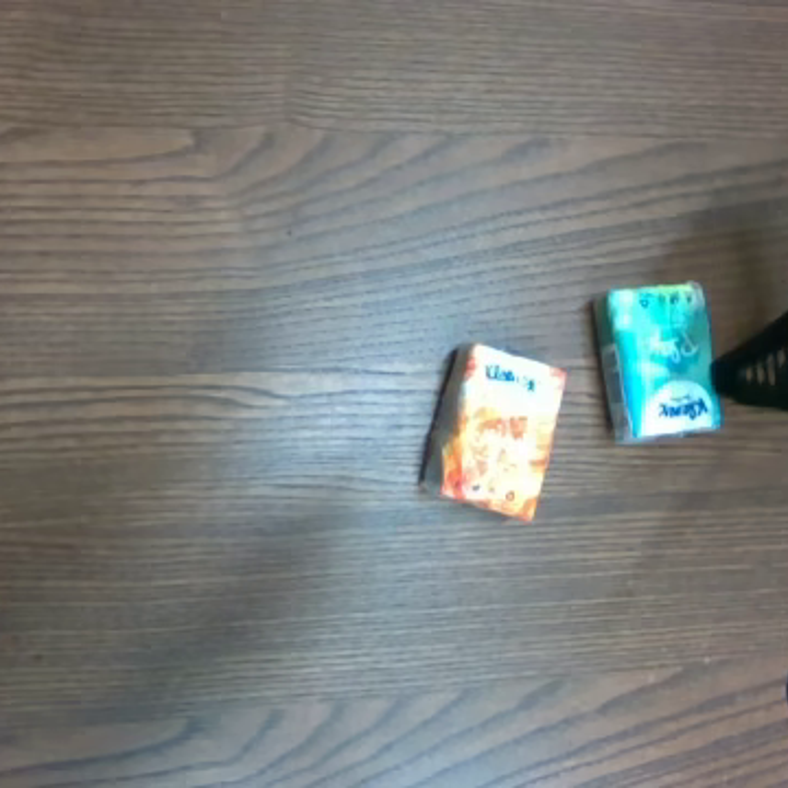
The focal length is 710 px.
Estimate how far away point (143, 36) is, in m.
0.352
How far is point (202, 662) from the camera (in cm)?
33.5
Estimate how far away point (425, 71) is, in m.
0.372
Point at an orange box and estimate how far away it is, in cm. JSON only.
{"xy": [495, 425], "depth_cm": 33.5}
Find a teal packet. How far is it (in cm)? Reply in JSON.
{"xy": [651, 318], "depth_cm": 34.6}
